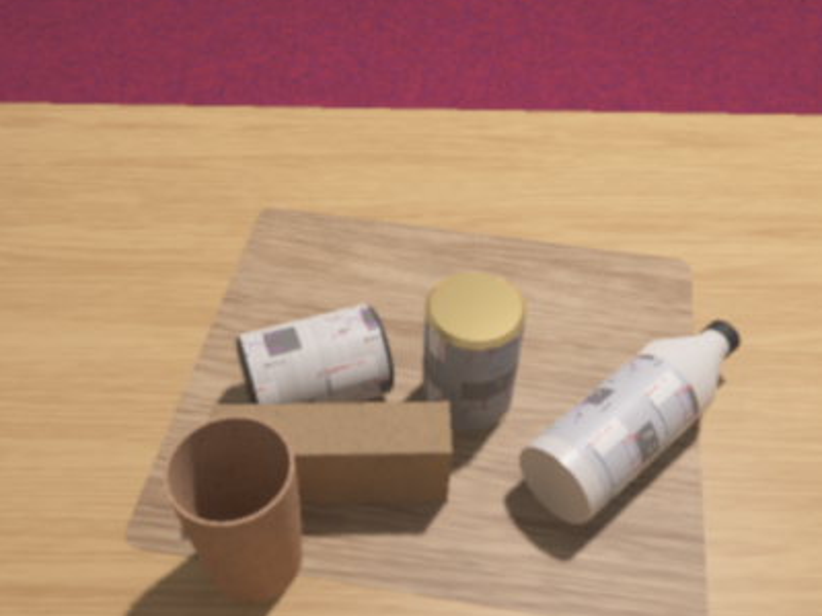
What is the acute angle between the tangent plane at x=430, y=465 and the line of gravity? 0 degrees
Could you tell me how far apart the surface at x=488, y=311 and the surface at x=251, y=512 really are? 22.4 cm
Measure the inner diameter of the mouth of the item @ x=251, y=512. 7.3 cm
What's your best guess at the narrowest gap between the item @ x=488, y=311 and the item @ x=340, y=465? 2.1 cm
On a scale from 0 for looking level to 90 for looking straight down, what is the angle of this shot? 48 degrees
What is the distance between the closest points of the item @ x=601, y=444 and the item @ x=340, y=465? 5.2 cm
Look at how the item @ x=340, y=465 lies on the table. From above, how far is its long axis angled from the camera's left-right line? 1 degree
